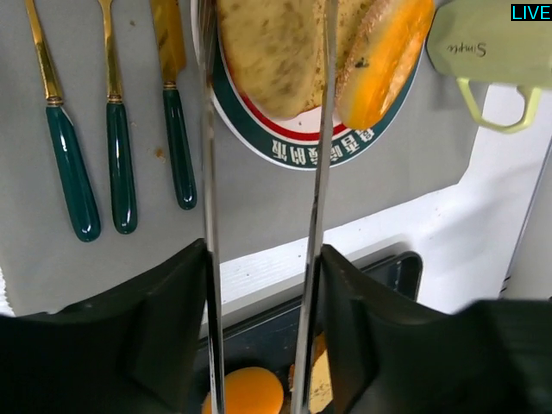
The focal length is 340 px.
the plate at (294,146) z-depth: 25.6 cm
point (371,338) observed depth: 6.7 cm
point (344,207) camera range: 32.7 cm
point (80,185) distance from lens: 19.3 cm
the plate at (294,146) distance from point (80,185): 14.4 cm
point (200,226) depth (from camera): 25.4 cm
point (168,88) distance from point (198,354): 23.1 cm
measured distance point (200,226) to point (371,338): 20.2 cm
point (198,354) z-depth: 30.8 cm
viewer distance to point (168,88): 20.5 cm
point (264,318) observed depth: 33.1 cm
